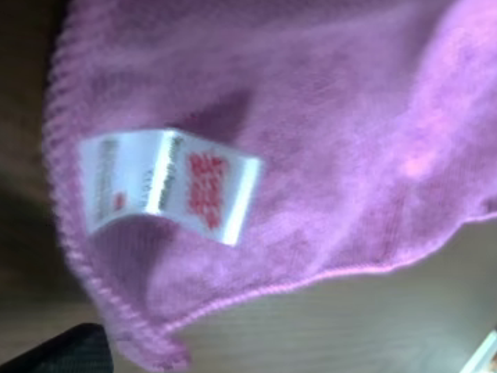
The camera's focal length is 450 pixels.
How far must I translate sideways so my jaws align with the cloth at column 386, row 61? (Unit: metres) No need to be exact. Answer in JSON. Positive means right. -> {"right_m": 0.02}
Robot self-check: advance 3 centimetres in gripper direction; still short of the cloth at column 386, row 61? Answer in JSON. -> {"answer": true}
